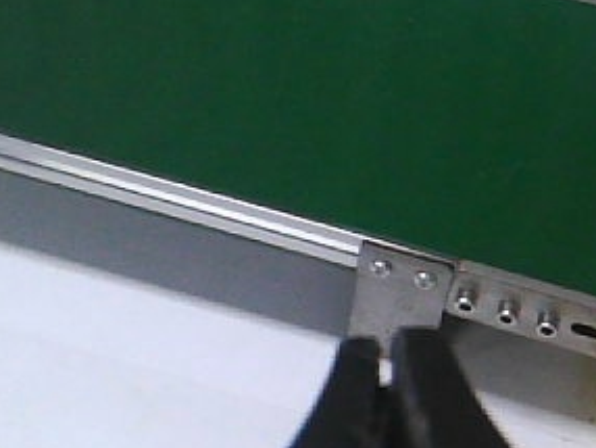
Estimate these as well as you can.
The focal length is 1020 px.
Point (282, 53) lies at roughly 0.40 metres from the camera.
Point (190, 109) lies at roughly 0.38 metres from the camera.
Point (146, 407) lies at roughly 0.39 metres from the camera.
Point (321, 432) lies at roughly 0.09 metres from the camera.
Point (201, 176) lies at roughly 0.36 metres from the camera.
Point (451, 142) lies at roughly 0.38 metres from the camera.
